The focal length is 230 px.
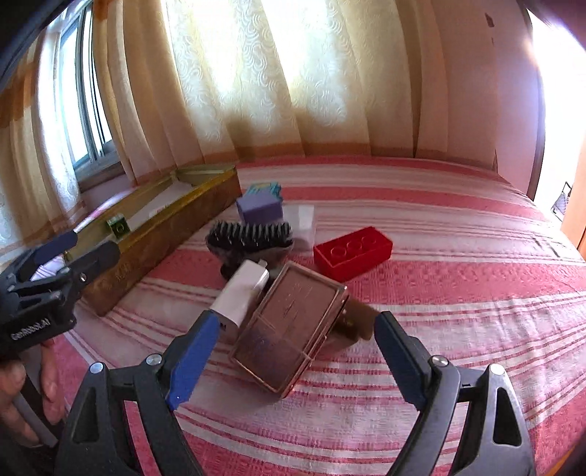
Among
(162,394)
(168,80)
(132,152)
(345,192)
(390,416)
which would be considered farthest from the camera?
(132,152)

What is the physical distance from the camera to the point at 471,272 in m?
0.167

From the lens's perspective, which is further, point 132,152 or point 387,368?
point 132,152

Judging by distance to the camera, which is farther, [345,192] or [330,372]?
[345,192]

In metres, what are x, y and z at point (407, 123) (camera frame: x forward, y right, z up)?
(0.388, 0.242, 0.281)

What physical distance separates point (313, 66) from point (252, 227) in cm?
40.0

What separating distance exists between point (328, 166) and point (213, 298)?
0.348 metres

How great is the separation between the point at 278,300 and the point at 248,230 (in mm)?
71

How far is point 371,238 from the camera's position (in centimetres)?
19.0

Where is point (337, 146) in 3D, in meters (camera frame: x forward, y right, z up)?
(0.459, 0.093, 0.237)

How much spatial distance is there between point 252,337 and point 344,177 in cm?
32.0

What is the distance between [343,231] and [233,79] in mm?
453

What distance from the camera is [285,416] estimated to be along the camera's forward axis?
10.4cm

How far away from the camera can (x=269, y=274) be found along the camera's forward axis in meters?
0.156

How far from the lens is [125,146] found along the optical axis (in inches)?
19.35

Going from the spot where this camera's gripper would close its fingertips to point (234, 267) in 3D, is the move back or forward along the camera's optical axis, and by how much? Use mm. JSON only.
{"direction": "forward", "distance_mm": 53}

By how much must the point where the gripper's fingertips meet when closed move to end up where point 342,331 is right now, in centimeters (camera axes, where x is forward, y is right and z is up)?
(1.4, 3.0, -1.6)

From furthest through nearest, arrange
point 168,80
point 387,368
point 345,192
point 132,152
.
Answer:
1. point 132,152
2. point 168,80
3. point 345,192
4. point 387,368

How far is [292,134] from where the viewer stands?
0.452 meters

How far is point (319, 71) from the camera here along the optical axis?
347mm

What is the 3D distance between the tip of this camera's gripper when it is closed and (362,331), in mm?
43

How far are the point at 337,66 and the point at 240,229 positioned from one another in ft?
1.315

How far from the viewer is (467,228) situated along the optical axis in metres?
0.220

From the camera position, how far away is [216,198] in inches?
11.68

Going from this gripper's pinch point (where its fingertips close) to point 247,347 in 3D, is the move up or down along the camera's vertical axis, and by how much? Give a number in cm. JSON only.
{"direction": "down", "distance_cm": 2.0}

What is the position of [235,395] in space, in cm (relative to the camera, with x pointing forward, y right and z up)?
(11.5, -3.7, -8.9)
